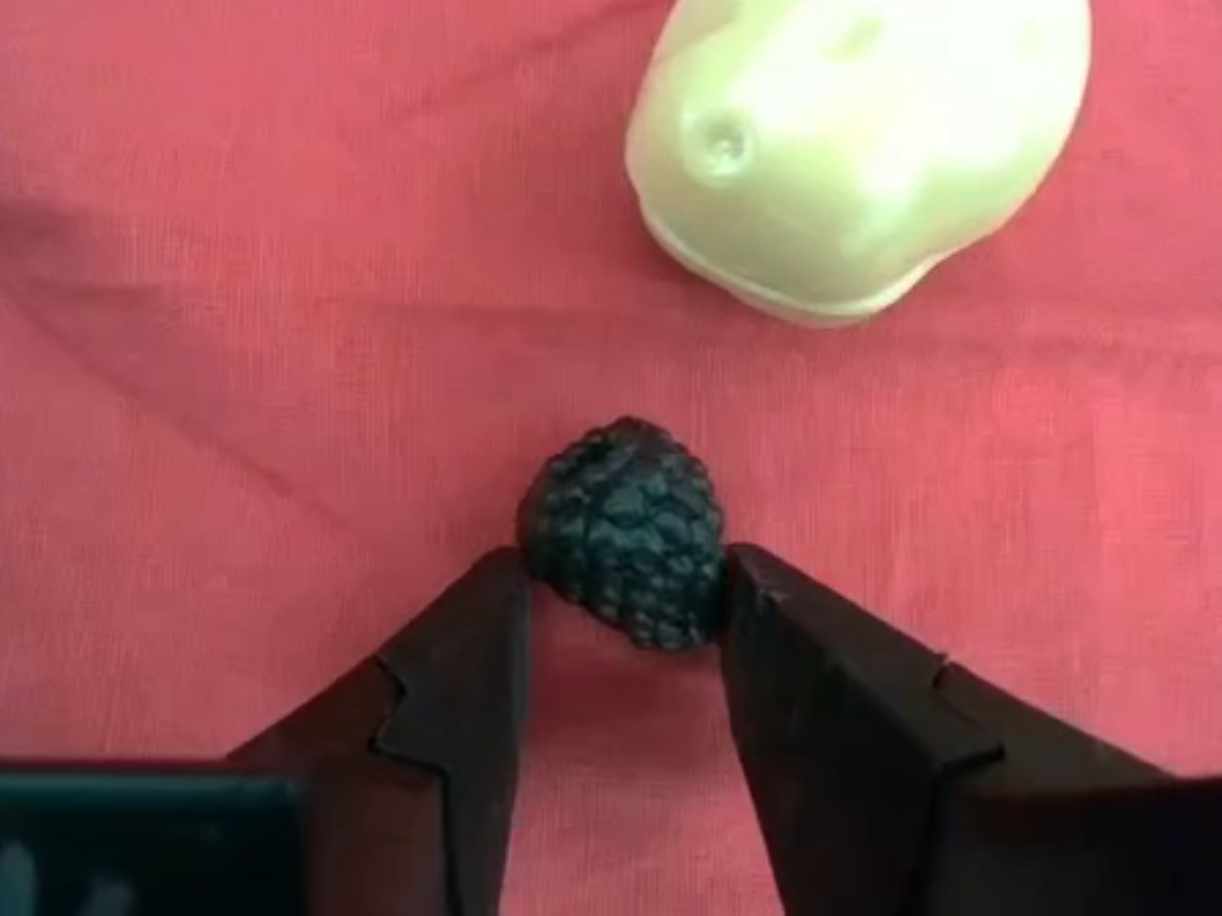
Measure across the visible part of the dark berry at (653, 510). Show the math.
True size ≈ 2.2 cm
Opposite edges: (591, 610), (690, 453)
Apparent size = √((690 - 591)² + (610 - 453)²) = 186 px
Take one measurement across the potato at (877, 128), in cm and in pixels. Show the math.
True size ≈ 4.9 cm
Opposite edges: (627, 128), (1070, 128)
Apparent size = 1070 - 627 = 443 px
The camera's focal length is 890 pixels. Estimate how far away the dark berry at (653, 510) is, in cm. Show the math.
Distance = focal length × true size / apparent size = 890 × 2.2 / 186 = 10.5 cm
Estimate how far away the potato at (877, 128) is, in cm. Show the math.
Distance = focal length × true size / apparent size = 890 × 4.9 / 443 = 9.8 cm
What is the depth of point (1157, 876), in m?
0.039
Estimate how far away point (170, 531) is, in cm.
10.9
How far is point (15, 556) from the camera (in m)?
0.107
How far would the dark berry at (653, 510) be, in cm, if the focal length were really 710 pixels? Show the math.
Distance = focal length × true size / apparent size = 710 × 2.2 / 186 = 8.4 cm
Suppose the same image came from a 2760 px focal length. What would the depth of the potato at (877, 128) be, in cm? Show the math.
Distance = focal length × true size / apparent size = 2760 × 4.9 / 443 = 30.5 cm
